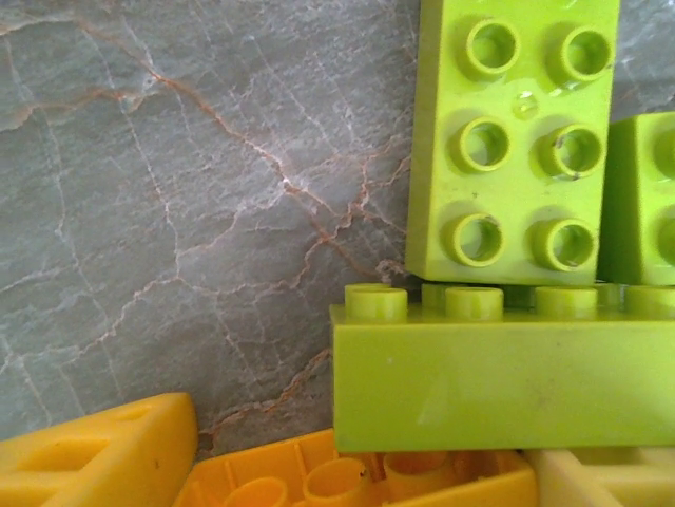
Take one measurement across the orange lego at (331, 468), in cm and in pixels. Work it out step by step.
True size: about 6.4 cm
Edges: (194, 468), (531, 468)
Size in the image = 531 - 194 = 337 px
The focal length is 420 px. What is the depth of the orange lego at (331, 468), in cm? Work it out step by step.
Distance = focal length * true size / size in the image = 420 * 6.4 / 337 = 8.0 cm
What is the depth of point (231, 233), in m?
0.091
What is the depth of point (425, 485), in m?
0.068
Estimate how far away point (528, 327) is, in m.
0.063
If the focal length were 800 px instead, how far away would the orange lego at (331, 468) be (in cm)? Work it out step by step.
Distance = focal length * true size / size in the image = 800 * 6.4 / 337 = 15.2 cm
